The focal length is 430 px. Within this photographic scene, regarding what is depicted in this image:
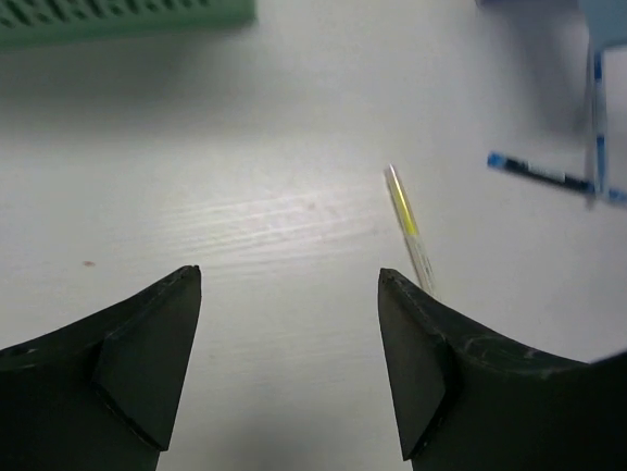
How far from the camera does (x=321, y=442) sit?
0.927ft

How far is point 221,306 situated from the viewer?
29.0 centimetres

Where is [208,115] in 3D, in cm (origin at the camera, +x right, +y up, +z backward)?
(-7.8, 8.8, -31.1)

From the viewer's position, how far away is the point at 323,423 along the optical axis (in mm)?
285

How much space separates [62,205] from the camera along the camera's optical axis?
288 millimetres

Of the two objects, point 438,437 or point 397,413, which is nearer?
point 438,437

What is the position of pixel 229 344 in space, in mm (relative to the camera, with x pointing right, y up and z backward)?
(-56, -73, -286)

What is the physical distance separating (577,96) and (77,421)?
1.327 ft

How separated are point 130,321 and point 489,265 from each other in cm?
28.0

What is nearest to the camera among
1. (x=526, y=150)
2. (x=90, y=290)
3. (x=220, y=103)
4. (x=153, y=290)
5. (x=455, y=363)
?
(x=455, y=363)

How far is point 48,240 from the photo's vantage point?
11.16 inches

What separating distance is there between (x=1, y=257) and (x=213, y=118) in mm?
172

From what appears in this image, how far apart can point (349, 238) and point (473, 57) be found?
0.183 meters

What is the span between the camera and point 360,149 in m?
0.320

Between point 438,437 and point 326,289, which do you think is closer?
point 438,437

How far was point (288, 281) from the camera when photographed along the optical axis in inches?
11.73

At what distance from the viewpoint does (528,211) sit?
0.327m

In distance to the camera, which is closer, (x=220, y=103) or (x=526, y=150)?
(x=220, y=103)

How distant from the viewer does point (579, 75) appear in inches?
13.87

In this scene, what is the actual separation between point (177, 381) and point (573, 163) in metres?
0.340

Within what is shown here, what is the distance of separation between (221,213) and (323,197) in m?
0.074

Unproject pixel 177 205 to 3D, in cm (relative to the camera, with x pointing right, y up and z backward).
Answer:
(-9.6, 2.1, -29.8)

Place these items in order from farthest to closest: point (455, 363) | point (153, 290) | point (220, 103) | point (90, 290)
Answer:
point (220, 103) > point (90, 290) > point (153, 290) > point (455, 363)
